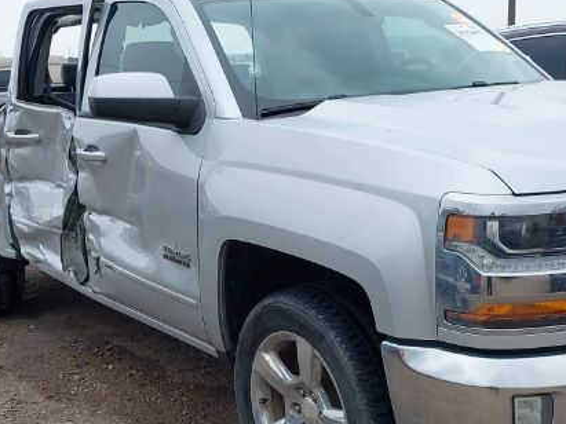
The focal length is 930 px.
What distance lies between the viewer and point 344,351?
271 centimetres

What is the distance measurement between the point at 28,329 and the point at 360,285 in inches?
136

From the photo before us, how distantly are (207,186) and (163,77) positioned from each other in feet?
1.40

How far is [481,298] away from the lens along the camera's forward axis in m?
2.34

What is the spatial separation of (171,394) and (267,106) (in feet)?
5.72

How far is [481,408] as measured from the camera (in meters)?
2.34

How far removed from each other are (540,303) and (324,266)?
0.71 meters

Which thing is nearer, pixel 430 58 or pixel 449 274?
pixel 449 274

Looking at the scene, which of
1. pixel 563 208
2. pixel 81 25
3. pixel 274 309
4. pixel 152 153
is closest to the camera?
pixel 563 208

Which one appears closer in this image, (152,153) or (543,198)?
(543,198)

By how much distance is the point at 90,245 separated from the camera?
13.8 feet

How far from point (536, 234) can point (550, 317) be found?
0.72ft

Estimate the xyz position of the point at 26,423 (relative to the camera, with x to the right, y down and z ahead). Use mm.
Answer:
(-1169, 967, 4244)

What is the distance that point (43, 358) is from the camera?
5102 millimetres

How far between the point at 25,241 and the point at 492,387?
3288mm

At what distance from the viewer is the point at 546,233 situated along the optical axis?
7.63 feet

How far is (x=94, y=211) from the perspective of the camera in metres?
4.16

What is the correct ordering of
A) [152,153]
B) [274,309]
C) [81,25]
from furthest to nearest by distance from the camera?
[81,25]
[152,153]
[274,309]

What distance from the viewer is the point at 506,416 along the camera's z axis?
2326 millimetres

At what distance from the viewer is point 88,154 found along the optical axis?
4072mm

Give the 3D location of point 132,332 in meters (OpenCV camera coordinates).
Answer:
(-0.87, 0.70, 5.39)

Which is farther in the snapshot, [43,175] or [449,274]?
[43,175]

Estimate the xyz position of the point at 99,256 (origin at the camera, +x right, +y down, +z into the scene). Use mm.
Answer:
(-807, 200, 4132)
